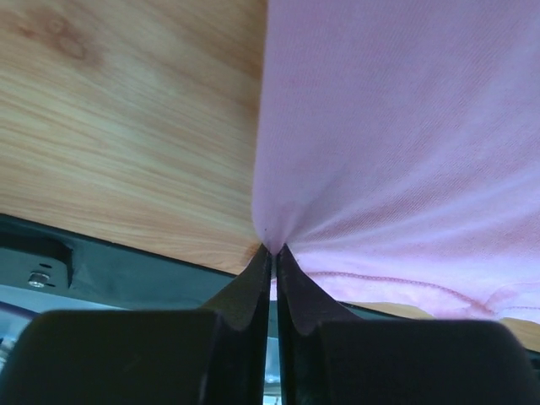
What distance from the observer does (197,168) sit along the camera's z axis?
10.9 cm

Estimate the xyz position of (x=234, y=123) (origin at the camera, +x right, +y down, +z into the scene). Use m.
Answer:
(-0.011, -0.022, 0.090)

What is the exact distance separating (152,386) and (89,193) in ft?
0.393

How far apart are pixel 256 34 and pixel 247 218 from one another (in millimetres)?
79

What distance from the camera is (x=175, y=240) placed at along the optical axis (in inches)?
6.27

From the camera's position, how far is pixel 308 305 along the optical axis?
80 millimetres

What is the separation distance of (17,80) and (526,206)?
0.512 feet

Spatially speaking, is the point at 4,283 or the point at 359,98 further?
the point at 4,283

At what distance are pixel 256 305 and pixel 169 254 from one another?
108 mm

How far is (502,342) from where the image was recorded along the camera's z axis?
3.2 centimetres

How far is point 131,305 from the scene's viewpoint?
253mm

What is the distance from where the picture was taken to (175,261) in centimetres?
18.2

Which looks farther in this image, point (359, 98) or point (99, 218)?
point (99, 218)

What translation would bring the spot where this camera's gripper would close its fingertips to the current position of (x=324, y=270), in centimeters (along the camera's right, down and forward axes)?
(2.5, 1.2, 1.6)

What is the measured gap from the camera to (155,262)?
18.2cm

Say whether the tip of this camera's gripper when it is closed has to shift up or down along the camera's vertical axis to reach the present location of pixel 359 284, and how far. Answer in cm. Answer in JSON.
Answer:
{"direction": "down", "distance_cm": 2.2}

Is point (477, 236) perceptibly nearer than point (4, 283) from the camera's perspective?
Yes

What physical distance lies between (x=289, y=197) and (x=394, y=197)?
0.116ft

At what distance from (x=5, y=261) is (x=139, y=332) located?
213 mm

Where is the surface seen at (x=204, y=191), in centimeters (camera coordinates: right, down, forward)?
(-2.6, -0.5, 12.1)

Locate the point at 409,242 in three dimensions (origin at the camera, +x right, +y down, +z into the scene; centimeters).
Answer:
(5.5, 1.5, 13.5)

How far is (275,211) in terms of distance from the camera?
0.125 meters

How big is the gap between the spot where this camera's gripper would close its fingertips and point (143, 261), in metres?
0.080

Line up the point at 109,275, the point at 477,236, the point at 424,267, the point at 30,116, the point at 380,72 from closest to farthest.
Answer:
1. the point at 380,72
2. the point at 30,116
3. the point at 477,236
4. the point at 424,267
5. the point at 109,275

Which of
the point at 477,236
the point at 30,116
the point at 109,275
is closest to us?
the point at 30,116

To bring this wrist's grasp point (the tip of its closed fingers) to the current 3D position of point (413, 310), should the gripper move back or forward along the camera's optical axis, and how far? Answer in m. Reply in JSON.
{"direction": "forward", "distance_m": 0.073}

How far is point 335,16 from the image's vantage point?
62 mm
